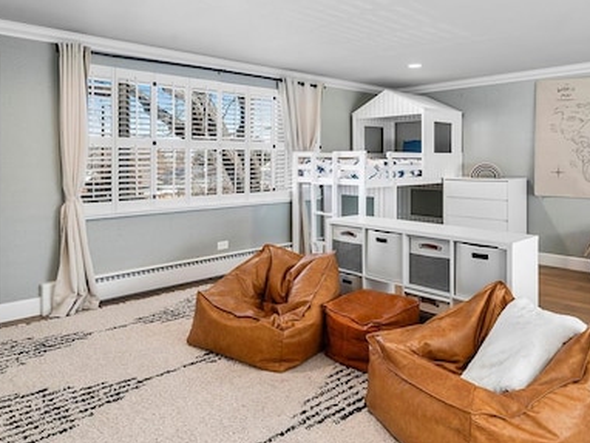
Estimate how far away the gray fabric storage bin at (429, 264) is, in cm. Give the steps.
Edges: (429, 238), (429, 289)
True size ≈ 33.1 cm
Size in pixels = 289 - 238 = 51 px
Focal length ≈ 460 px
Distance from the camera = focal length * true size / size in pixels = 460 * 33.1 / 51 = 298.5 cm
